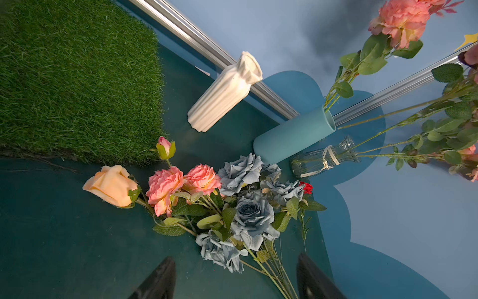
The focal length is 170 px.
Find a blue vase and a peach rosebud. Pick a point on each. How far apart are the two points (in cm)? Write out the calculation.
Blue vase: at (294, 135), depth ≈ 42.4 cm
Peach rosebud: at (110, 185), depth ≈ 20.4 cm
Offset across the image ≈ 31.4 cm
Depth offset = 42.4 - 20.4 = 22.0 cm
Distance = √(offset across the image² + depth offset²) = √(31.4² + 22.0²) = 38.3 cm
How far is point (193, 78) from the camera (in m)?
0.418
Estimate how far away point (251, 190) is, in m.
0.331
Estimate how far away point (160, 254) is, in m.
0.256
